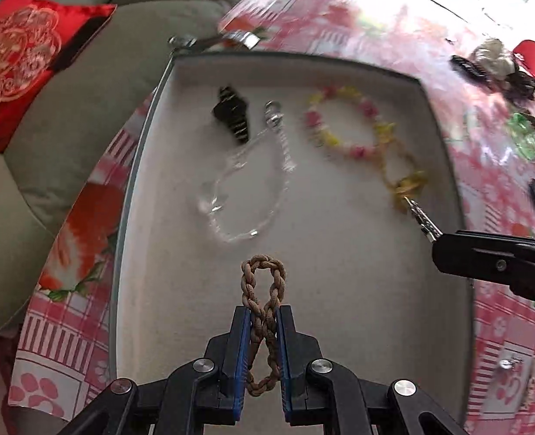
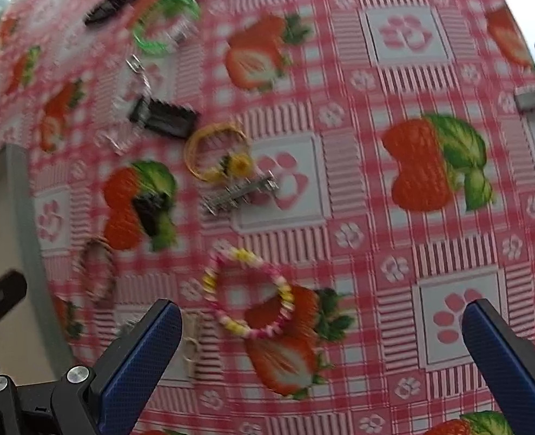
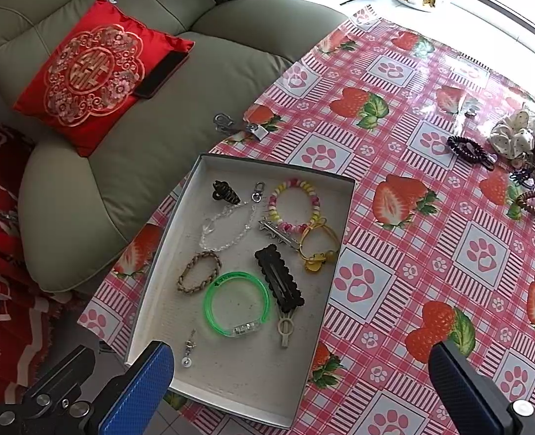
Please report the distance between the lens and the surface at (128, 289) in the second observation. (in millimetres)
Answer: 276 mm
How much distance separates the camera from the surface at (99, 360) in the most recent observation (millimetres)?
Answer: 909 mm
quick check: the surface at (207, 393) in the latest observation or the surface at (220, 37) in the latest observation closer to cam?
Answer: the surface at (207, 393) in the latest observation
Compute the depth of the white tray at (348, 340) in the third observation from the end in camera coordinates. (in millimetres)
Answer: 145 mm
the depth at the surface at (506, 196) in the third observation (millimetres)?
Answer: 343 mm
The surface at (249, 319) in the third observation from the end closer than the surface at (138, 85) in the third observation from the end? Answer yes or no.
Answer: yes
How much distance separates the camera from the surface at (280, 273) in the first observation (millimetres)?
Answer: 132 mm
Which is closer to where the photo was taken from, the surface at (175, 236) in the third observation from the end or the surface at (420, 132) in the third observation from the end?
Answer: the surface at (175, 236) in the third observation from the end
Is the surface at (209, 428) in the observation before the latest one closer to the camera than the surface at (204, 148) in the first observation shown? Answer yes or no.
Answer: no
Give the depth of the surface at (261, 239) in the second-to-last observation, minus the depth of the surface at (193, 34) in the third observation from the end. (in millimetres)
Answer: -118 mm
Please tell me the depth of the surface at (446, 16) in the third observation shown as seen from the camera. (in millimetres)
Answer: 1466 mm
